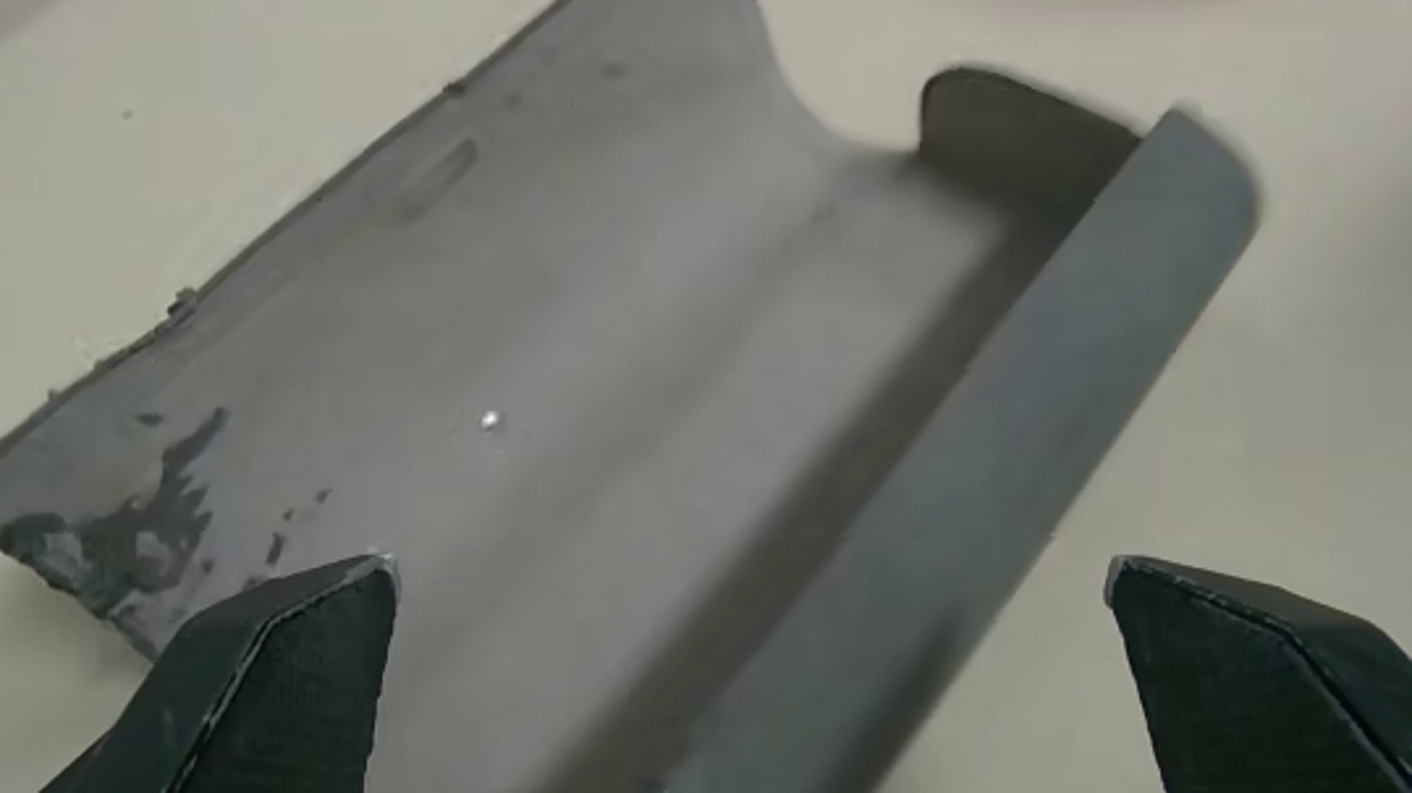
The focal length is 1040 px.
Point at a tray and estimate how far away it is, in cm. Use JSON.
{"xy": [606, 446], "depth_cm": 16.4}
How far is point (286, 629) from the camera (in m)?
0.078
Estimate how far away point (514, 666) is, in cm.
14.6
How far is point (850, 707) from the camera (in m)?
0.114
